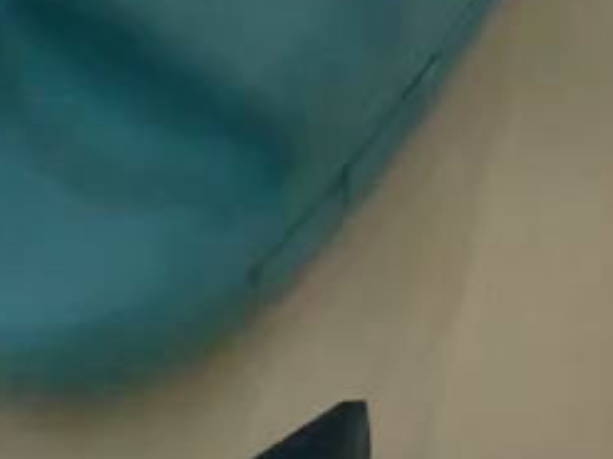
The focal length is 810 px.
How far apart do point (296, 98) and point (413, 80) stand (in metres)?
0.030

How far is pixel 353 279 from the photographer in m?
0.161

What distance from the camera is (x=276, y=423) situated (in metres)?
0.149

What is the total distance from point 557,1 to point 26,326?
13.8 cm

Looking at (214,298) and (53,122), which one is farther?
(53,122)

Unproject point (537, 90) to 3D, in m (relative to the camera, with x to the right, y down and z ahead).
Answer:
(0.053, -0.032, 0.180)

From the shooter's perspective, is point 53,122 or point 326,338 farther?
point 53,122

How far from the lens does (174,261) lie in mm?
160

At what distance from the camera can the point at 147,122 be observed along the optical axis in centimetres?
17.4

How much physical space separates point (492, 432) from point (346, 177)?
2.40 inches

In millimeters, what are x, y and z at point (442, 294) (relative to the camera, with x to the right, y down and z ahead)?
(27, 13, 158)

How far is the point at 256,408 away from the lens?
0.494 ft

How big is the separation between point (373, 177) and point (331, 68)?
24mm

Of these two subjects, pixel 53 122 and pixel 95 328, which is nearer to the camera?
pixel 95 328

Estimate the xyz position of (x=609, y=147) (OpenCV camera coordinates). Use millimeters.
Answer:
(66, -18, 170)

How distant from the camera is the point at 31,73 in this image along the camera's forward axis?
0.598ft

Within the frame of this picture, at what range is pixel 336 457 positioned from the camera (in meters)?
0.088

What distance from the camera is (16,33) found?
0.600ft

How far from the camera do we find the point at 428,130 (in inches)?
6.99

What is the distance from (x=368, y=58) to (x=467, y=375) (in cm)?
6.9
